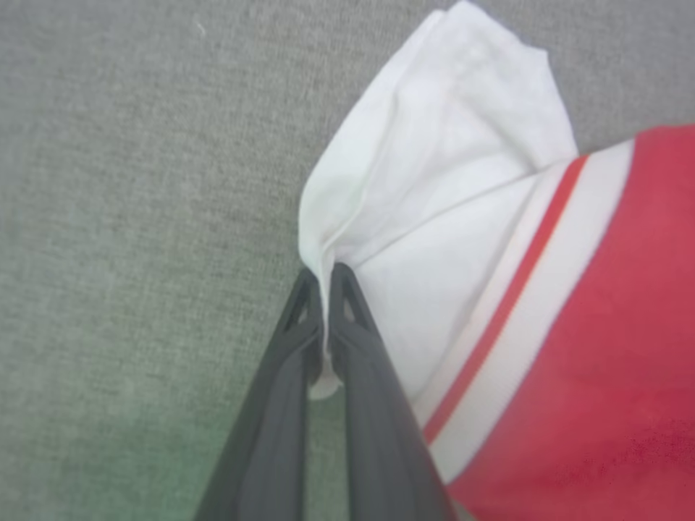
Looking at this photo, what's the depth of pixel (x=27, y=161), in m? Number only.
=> 0.105
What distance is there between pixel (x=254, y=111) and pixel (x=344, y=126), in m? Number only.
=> 0.029
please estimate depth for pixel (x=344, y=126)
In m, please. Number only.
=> 0.109
